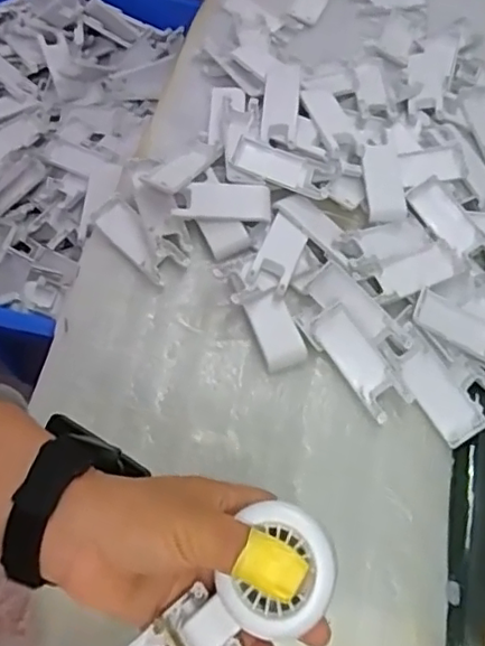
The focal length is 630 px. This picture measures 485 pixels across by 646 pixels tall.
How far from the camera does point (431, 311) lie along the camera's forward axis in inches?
23.63

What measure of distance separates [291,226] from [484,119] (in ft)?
0.900

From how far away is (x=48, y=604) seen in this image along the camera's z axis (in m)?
0.487

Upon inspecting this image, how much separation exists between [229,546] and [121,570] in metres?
0.056

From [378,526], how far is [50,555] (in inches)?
11.85

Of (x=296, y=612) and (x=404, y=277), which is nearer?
(x=296, y=612)

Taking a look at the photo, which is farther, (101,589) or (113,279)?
(113,279)

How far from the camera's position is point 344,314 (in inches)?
23.44

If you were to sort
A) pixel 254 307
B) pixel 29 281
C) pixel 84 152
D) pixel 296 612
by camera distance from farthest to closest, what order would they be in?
pixel 84 152
pixel 29 281
pixel 254 307
pixel 296 612

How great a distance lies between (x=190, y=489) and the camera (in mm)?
355

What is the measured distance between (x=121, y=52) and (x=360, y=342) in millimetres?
546

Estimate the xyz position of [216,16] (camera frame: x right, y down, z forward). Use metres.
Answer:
(-0.031, -0.379, 0.726)

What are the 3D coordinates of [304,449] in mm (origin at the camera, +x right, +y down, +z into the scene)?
(50, 100, 551)

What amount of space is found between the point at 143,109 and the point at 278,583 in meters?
0.679

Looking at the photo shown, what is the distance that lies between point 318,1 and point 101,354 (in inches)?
20.73

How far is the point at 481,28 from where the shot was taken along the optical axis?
74.0cm

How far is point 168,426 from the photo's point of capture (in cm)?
55.5

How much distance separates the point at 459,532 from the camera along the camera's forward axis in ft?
1.848

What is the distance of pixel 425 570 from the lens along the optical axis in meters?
0.537

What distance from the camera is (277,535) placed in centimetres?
32.9

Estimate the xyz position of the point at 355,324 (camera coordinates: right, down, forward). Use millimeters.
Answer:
(104, -2, 595)

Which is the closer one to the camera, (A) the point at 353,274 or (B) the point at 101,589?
(B) the point at 101,589

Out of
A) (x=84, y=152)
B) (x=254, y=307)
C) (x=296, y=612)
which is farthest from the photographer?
(x=84, y=152)
